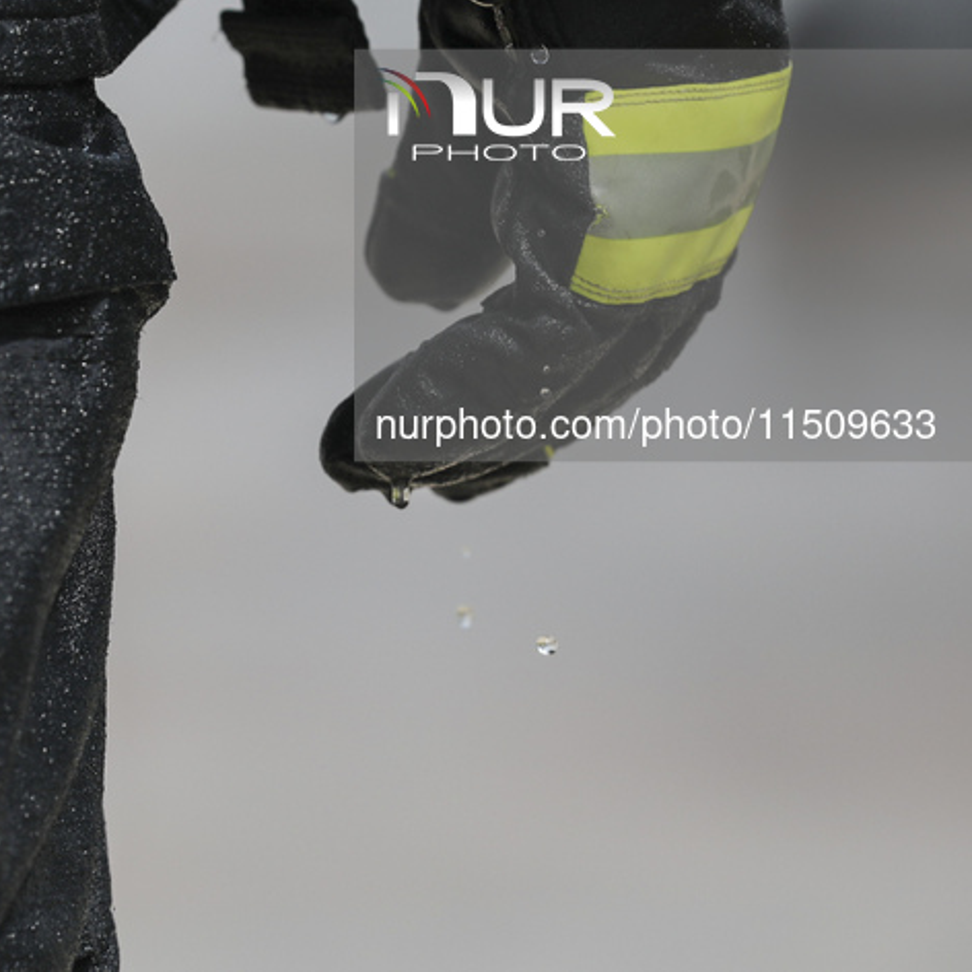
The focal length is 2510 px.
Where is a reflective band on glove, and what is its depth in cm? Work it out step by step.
Location: (674, 184)
Edges: (598, 301), (787, 66)
Span in pixels = √((787 - 598)² + (301 - 66)²) = 302 px
True span ≈ 11.8 cm
Distance = focal length · true span / span in pixels = 2510 · 11.8 / 302 = 98.1 cm
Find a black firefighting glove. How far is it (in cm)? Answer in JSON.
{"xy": [575, 192], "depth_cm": 97.4}
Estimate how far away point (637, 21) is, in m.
0.949
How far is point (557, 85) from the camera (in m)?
0.973
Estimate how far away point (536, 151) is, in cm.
98.8
